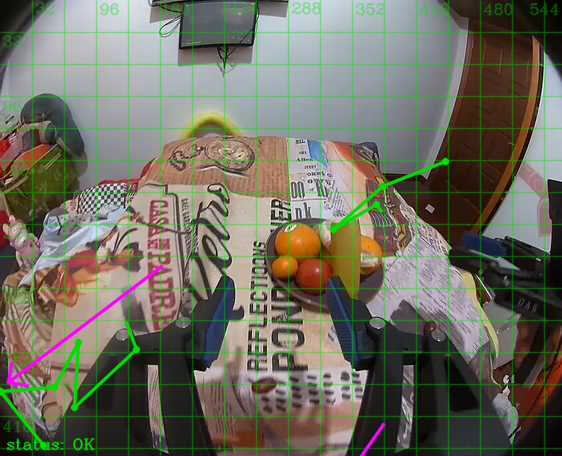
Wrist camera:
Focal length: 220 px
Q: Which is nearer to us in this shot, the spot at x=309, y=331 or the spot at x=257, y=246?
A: spot at x=309, y=331
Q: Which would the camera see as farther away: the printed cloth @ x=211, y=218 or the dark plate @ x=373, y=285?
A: printed cloth
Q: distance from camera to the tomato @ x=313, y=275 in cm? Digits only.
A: 26.5
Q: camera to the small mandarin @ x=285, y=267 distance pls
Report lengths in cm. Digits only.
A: 27.2
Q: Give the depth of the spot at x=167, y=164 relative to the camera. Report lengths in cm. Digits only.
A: 43.8
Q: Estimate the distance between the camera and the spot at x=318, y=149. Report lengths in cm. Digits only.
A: 59.3
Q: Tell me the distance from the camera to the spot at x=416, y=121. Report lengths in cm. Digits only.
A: 148.4
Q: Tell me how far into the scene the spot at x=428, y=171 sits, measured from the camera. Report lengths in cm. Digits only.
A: 187.8
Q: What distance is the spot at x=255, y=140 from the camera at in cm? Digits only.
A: 58.7
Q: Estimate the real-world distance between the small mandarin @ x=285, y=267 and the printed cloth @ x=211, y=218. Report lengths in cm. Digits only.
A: 15.9
